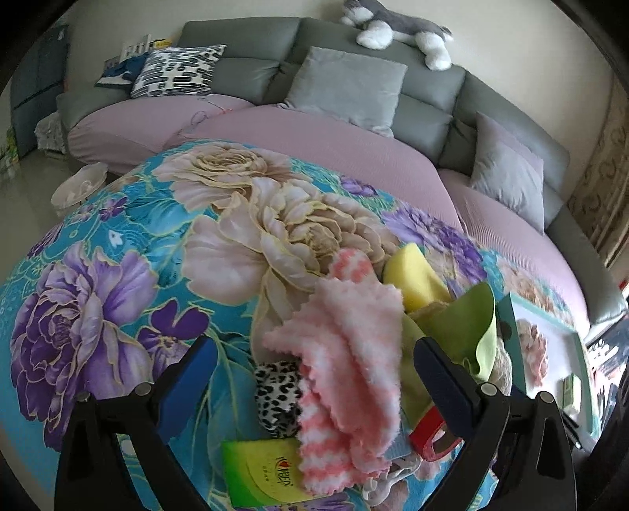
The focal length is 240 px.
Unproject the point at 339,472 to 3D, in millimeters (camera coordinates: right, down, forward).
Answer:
(16, 124, 110)

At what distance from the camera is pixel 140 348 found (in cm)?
14.7

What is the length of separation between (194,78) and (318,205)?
967 mm

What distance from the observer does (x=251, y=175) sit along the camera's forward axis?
12.93 inches

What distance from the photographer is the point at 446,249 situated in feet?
1.11

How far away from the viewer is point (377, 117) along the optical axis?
684 millimetres

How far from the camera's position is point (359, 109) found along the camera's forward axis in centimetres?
67.5

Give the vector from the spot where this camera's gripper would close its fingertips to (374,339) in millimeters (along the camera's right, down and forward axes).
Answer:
(38, 8, 13)

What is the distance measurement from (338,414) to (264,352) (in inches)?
3.10

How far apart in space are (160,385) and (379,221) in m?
0.33

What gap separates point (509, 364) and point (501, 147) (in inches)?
35.18

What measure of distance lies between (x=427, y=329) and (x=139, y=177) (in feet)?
1.32

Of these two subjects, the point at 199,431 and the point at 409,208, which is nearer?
the point at 199,431

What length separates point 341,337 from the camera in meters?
0.15

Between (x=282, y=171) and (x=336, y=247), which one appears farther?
(x=282, y=171)

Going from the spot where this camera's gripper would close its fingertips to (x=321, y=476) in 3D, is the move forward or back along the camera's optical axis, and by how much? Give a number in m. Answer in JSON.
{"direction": "back", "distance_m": 0.027}

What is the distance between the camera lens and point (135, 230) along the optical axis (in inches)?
8.37

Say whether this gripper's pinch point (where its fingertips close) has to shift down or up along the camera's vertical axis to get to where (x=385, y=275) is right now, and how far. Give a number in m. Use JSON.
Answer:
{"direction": "up", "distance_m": 0.031}

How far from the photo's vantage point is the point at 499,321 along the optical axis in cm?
26.3

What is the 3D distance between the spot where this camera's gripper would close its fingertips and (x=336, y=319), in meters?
0.03

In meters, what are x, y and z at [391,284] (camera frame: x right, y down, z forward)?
(0.058, 0.010, 0.172)

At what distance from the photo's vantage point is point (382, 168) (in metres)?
0.50

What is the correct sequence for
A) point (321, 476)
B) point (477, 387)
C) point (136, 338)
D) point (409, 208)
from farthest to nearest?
point (409, 208), point (136, 338), point (321, 476), point (477, 387)

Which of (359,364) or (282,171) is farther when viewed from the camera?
(282,171)

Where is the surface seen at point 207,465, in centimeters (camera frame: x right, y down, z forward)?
(-7.1, 12.9, 11.0)

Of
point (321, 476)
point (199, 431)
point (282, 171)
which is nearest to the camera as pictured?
point (321, 476)

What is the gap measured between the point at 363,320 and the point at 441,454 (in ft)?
0.41
